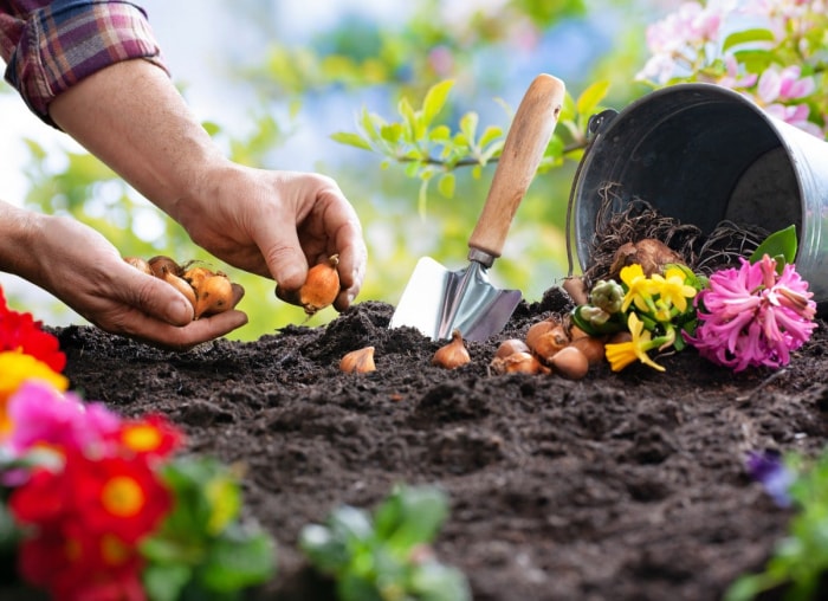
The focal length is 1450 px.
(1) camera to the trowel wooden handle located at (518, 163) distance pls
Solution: 1.159 meters
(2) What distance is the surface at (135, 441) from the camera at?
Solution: 0.670 meters
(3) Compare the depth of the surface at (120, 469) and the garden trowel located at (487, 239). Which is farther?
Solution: the garden trowel located at (487, 239)
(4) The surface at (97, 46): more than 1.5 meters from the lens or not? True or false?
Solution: false
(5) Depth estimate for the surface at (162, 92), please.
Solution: 1.176 meters
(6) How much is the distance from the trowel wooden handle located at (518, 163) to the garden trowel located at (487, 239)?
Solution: 0.066 meters
